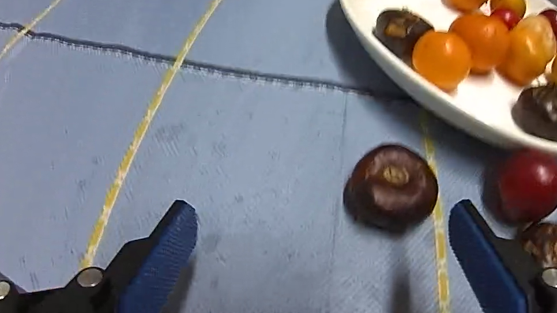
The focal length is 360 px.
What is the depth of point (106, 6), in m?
0.248
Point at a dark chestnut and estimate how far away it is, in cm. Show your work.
Pixel: (390, 185)
Edges: (350, 174), (436, 203)
Span in the image = sqrt((436 - 350)^2 + (203 - 174)^2) = 91 px
Actual span ≈ 4.1 cm
Distance = focal length * actual span / span in the image = 360 * 4.1 / 91 = 16.2 cm
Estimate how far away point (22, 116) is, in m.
0.162
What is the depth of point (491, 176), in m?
0.186
